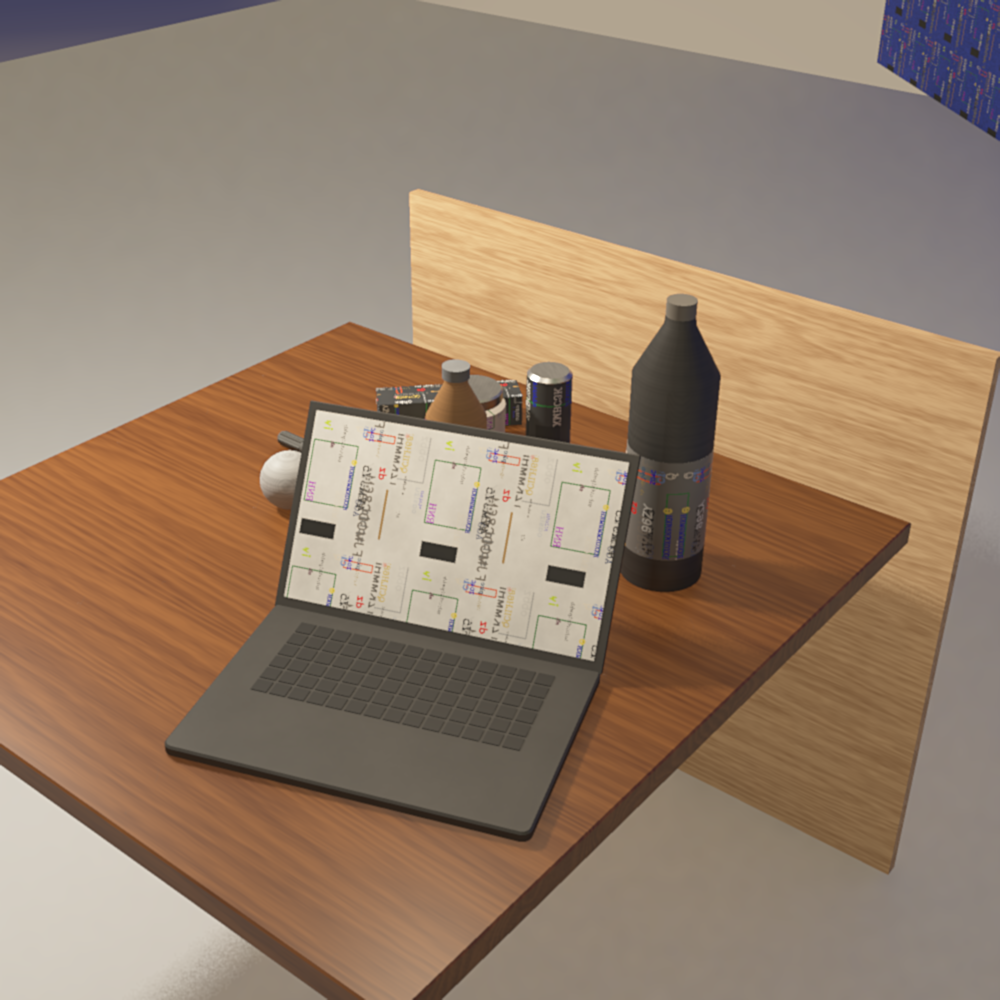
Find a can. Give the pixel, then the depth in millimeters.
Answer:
(549, 401), 1617 millimeters

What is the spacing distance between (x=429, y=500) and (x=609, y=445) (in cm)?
41.8

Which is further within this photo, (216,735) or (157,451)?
(157,451)

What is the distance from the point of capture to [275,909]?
1.104 metres

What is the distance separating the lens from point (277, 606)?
56.34 inches

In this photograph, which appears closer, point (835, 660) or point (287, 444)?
point (287, 444)

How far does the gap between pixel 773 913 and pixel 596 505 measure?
90.0 cm

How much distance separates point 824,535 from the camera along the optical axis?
1578 millimetres

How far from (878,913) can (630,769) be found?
91.2cm

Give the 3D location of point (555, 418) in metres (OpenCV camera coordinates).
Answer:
(0.064, -0.094, 1.630)

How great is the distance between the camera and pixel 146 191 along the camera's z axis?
4.566 meters

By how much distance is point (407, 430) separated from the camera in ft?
4.601

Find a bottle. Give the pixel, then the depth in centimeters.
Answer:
(671,452), 139.3 centimeters

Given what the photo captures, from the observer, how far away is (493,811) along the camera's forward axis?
1182 millimetres

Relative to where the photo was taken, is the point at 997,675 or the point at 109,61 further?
the point at 109,61

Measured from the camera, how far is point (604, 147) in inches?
197.33

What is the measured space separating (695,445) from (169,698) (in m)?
0.561

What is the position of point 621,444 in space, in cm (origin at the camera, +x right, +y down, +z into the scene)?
(15.1, -6.9, 175.4)

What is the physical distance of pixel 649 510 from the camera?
4.704 feet
